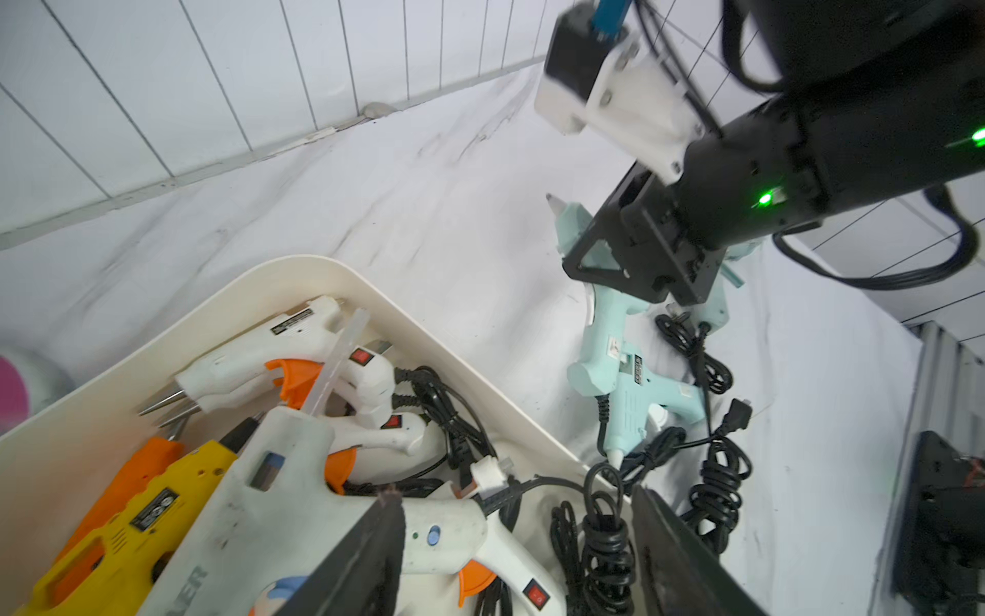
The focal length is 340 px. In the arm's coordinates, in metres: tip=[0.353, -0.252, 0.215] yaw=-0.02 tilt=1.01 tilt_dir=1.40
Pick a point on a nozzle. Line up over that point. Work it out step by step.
Nozzle: at (172, 392)
Going straight down, the gripper lands at: (459, 514)
Offset right in the picture ≈ -0.181 m
Offset up in the picture ≈ 0.063 m
Picture right, in the arm's axes = (cos(yaw), sin(yaw)) = (cos(-0.02), sin(-0.02)) = (1.000, -0.020)
Picture up, in the arm's axes = (-sin(yaw), cos(yaw)) = (0.020, 1.000)
Move = offset right × picture right + offset up × picture up = -0.181 × (1.000, -0.020) + 0.063 × (0.020, 1.000) = (-0.180, 0.067) m
Goal = tip + move = (0.353, -0.252) + (-0.180, 0.067) = (0.173, -0.185) m
Length of the move = √((-0.180)² + 0.067²) = 0.192 m
Lined up before moving (within 0.02 m)? 0.192 ≥ 0.02, so no
